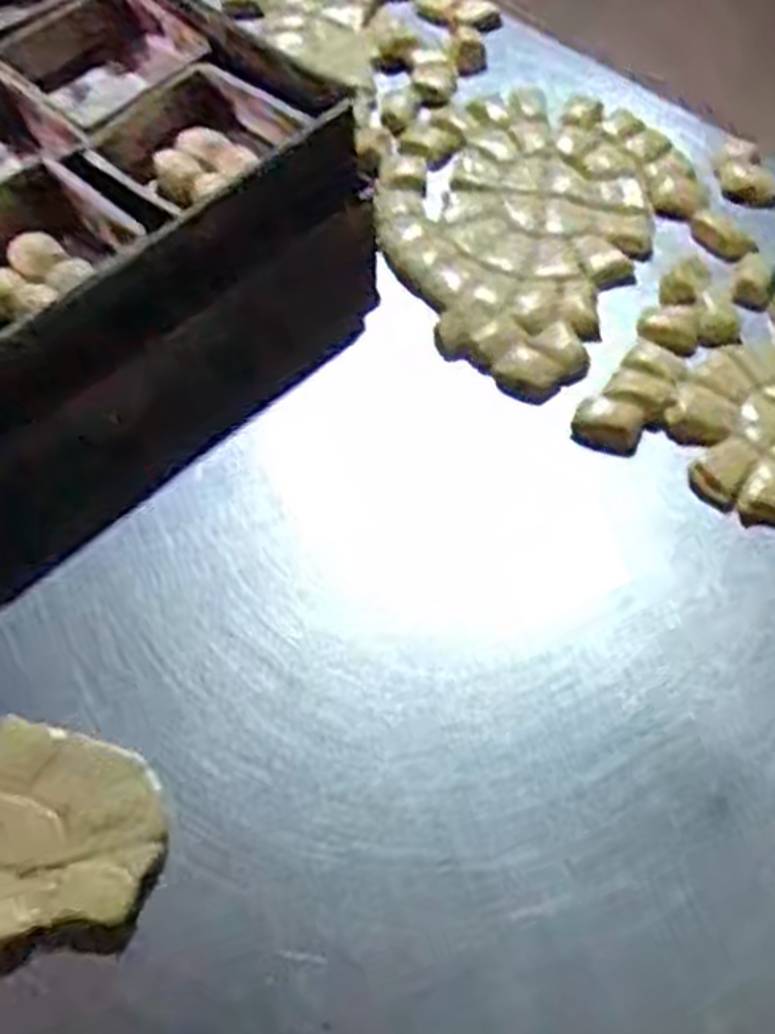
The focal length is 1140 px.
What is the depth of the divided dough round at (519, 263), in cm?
84.4
